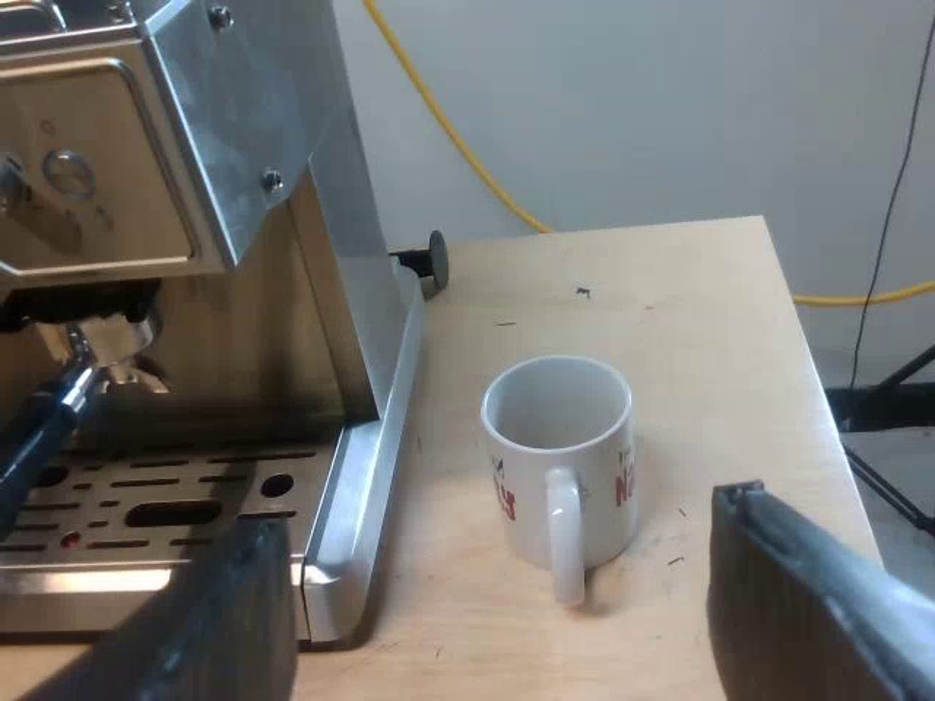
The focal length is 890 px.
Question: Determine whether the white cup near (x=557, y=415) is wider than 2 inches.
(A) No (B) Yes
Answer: (B) Yes

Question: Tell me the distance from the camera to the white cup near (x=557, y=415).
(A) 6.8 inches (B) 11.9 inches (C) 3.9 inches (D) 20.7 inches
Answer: (D) 20.7 inches

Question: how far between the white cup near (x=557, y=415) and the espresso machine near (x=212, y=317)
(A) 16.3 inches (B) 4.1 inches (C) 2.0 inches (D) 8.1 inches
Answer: (D) 8.1 inches

